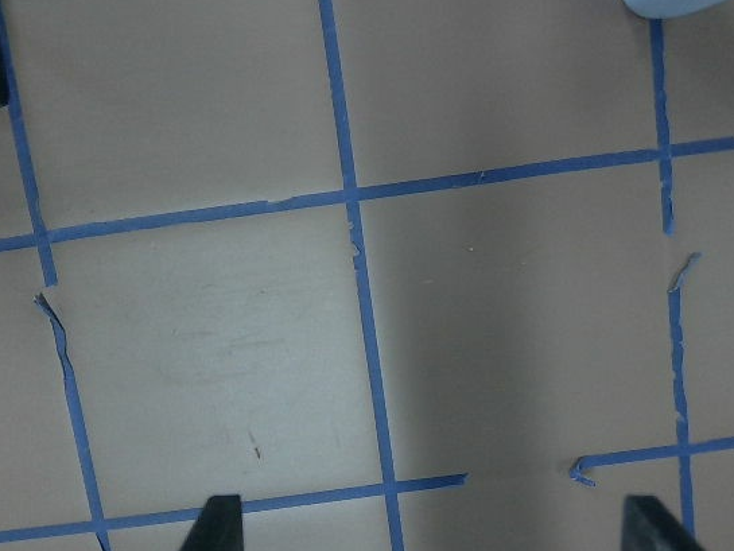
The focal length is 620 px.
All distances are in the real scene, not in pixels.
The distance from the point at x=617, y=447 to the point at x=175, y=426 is 14.0 in.
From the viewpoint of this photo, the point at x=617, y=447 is 19.6 in away.
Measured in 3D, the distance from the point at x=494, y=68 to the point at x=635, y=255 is 7.0 in.
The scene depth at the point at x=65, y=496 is 20.0 in.
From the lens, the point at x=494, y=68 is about 18.3 in away.
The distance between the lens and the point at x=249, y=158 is 18.7 in.
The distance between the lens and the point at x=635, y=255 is 18.9 in.
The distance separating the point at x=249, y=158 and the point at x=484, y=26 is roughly 7.8 in.
